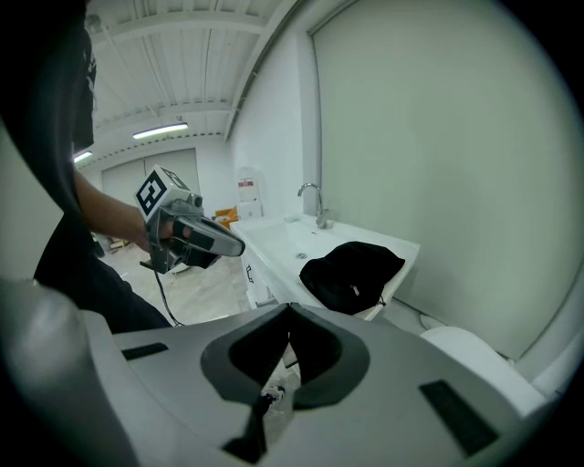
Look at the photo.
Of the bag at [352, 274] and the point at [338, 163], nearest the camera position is the bag at [352, 274].
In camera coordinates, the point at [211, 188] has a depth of 357.5 centimeters.
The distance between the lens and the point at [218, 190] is 367.2 centimeters.
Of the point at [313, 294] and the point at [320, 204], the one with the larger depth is the point at [320, 204].
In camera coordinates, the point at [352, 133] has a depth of 66.9 centimeters.
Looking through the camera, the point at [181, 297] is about 116.8 centimeters away.
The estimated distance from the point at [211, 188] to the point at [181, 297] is 334.4 centimeters.
